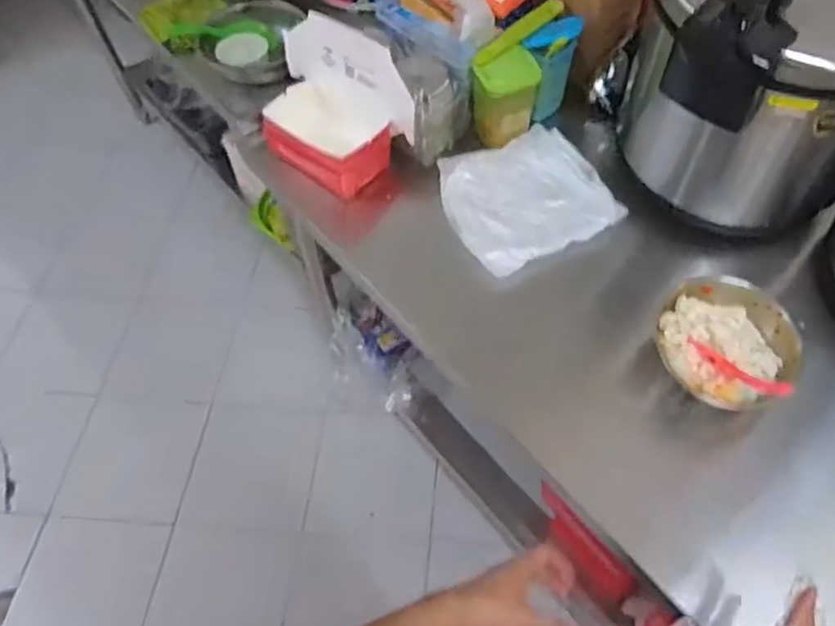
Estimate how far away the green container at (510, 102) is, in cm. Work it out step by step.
Endpoints: (506, 49), (506, 145)
True size ≈ 15.9 cm
Apparent size = 145 − 49 = 96 px
Focal length ≈ 650 px
Depth = focal length × true size / apparent size = 650 × 15.9 / 96 = 107.7 cm
